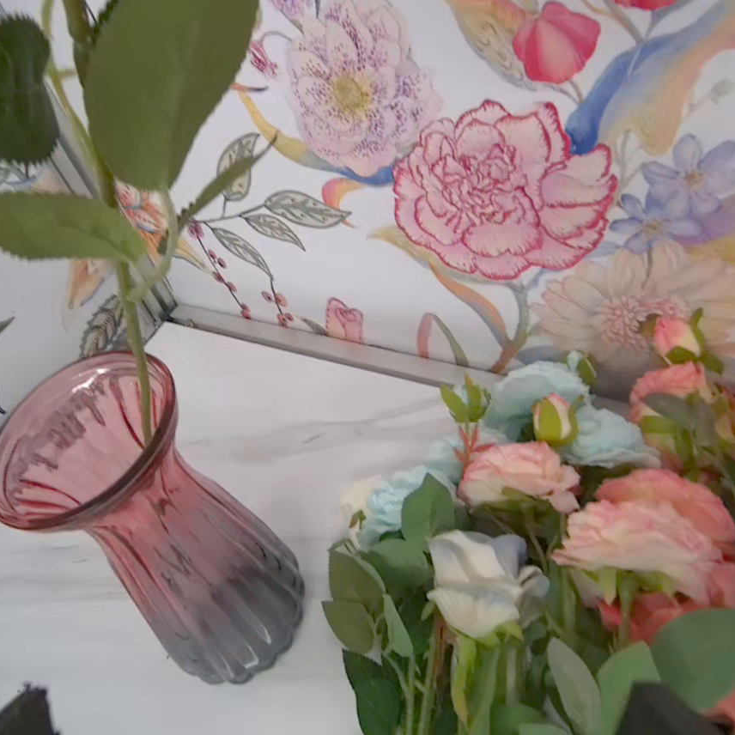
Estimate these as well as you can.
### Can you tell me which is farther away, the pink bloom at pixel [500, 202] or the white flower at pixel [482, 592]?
pink bloom

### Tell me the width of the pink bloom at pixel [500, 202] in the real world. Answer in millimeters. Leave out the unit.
148

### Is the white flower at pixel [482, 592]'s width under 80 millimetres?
Yep.

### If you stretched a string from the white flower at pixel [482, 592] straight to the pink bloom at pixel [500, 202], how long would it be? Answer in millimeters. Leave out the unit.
242

